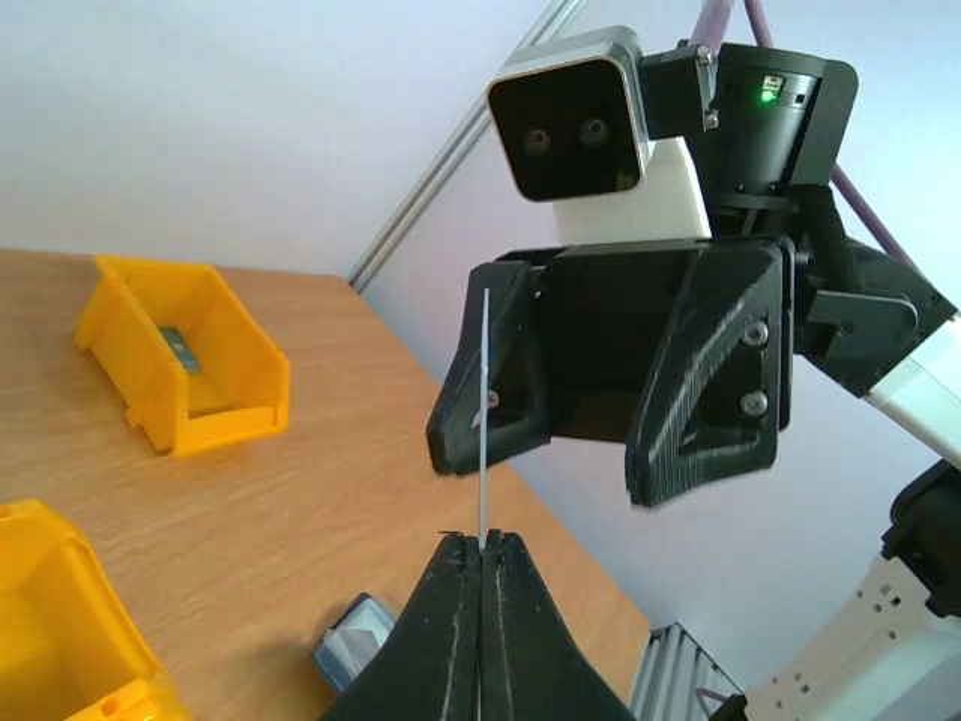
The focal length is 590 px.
- wondering how long the small yellow bin at (201, 376) is
(Unit: inches)
= 7.5
- In the real world, how wide is the small yellow bin at (201, 376)? (Unit: inches)
= 5.2
